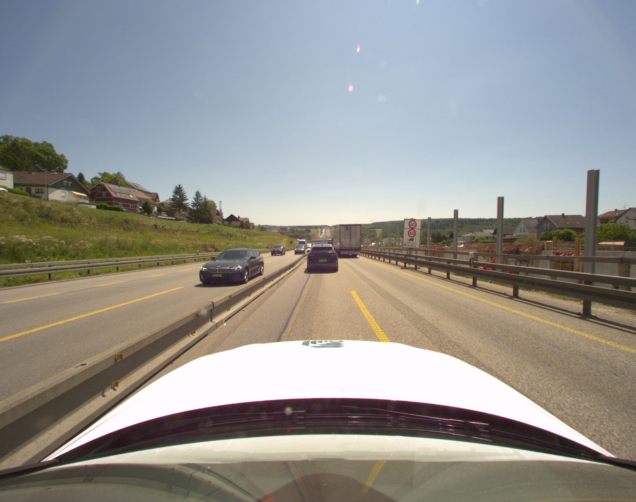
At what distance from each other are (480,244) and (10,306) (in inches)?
2174

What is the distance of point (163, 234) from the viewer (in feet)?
211

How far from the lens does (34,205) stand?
115 ft

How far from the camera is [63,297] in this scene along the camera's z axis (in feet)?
27.1

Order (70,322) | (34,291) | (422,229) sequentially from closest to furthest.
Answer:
(70,322) < (34,291) < (422,229)

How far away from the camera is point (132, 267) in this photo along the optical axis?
18.5 metres

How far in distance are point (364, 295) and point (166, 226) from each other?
76.2 m

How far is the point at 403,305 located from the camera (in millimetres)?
6480

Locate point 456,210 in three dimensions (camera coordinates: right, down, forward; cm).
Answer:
(1065, -312, 1941)

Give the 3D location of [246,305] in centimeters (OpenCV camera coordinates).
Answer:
(-183, 139, 661)

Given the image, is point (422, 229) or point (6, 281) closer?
point (6, 281)

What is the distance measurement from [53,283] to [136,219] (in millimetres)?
54263

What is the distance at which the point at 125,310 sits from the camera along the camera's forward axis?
20.8 ft

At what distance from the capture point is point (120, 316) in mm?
5705

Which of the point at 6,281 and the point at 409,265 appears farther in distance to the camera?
the point at 409,265

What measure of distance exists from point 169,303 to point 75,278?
10.1 meters

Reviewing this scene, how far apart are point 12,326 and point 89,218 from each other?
49771 mm

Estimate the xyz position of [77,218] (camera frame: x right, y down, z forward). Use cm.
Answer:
(-3714, -497, 3949)

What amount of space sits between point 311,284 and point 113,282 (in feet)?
30.0

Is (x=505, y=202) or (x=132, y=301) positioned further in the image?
(x=505, y=202)

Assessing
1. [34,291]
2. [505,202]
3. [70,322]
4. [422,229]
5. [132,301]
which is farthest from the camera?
[422,229]

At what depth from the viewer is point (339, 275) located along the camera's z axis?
12789 millimetres

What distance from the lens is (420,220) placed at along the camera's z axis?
16.7m
